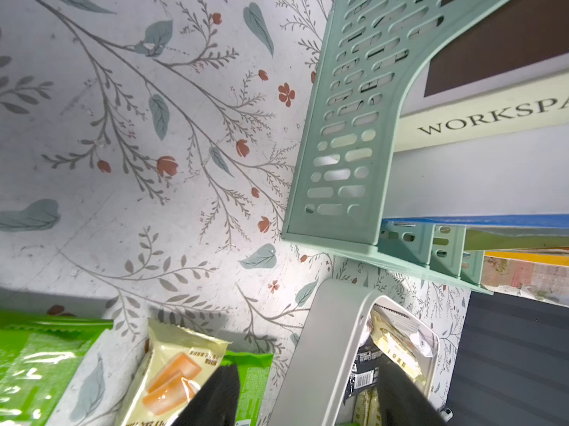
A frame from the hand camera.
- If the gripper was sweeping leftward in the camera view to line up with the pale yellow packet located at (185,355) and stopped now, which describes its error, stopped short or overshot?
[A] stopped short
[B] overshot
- A
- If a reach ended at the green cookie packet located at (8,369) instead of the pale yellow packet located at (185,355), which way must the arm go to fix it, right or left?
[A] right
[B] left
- A
